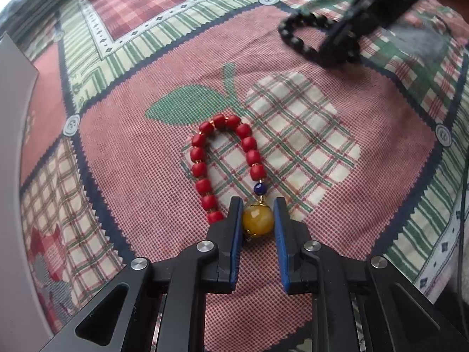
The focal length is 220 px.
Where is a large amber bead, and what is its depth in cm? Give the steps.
Position in the image: (257, 216)
Opposite edges: (258, 203), (258, 236)
Apparent size = 236 - 203 = 33 px
Actual size ~ 1.8 cm
Depth = focal length * actual size / apparent size = 220 * 1.8 / 33 = 12.0 cm
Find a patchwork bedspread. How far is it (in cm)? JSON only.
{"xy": [170, 41], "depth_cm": 18.4}
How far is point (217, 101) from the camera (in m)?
0.15
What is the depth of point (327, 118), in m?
0.15
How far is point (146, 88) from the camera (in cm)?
16.2
